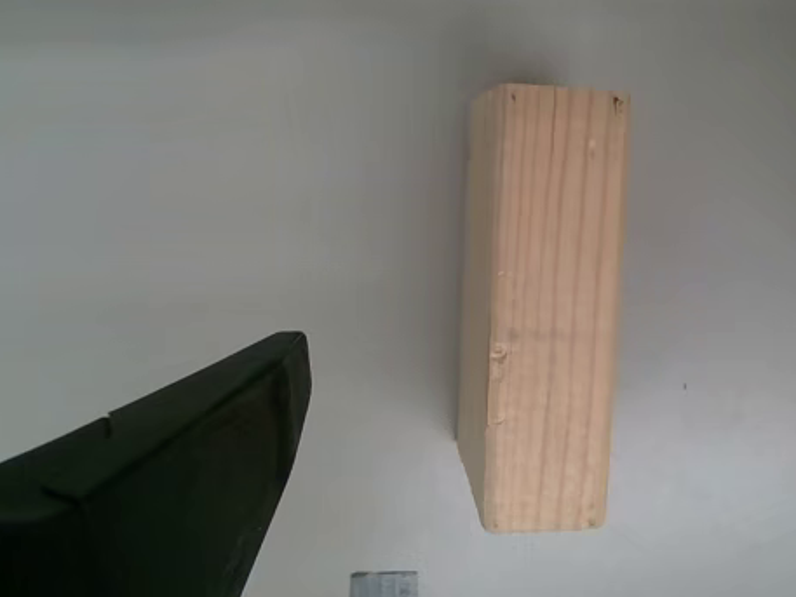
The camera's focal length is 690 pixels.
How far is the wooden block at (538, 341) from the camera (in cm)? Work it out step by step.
True size ≈ 12.2 cm
Edge pixels: (529, 529), (551, 88)
Size in pixels = √((551 − 529)² + (529 − 88)²) = 442 px
Depth = focal length × true size ÷ size in pixels = 690 × 12.2 ÷ 442 = 19.0 cm
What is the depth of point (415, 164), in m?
0.24
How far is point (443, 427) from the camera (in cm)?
25.0
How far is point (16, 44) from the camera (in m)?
0.21
